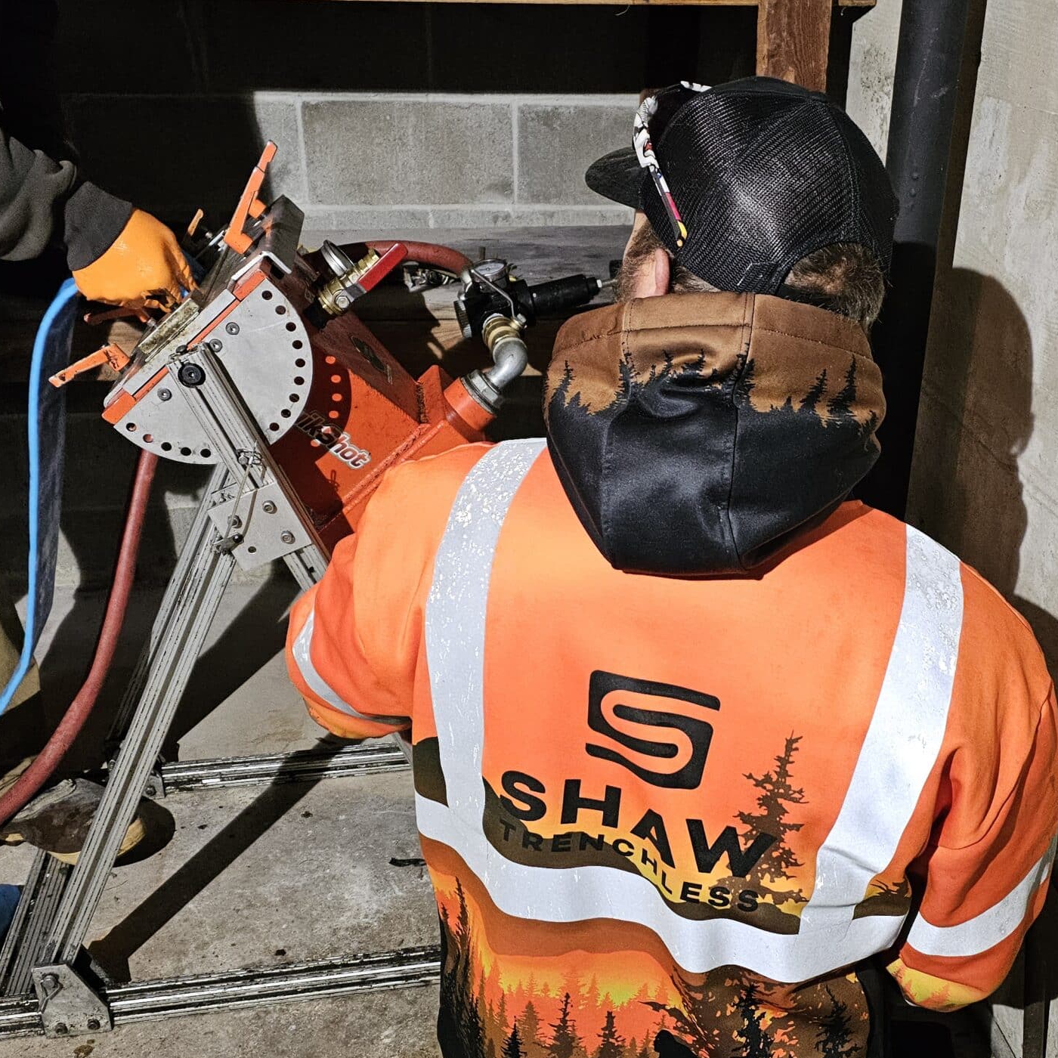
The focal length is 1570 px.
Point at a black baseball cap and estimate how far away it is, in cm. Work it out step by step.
Position in the image: (753, 180)
Edges: (591, 164), (897, 199)
Span in pixels = √((897 - 591)² + (199 - 164)²) = 308 px
Real span ≈ 24.0 cm
Depth = focal length × real span / span in pixels = 1570 × 24.0 / 308 = 122.3 cm
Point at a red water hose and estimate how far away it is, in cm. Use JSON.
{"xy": [67, 722], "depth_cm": 199.3}
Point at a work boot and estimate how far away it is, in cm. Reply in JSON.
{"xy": [54, 816], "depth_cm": 205.5}
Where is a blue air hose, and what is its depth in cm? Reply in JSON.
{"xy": [38, 559], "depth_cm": 196.6}
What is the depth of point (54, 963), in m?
1.89
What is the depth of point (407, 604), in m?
1.30
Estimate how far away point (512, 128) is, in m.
2.99
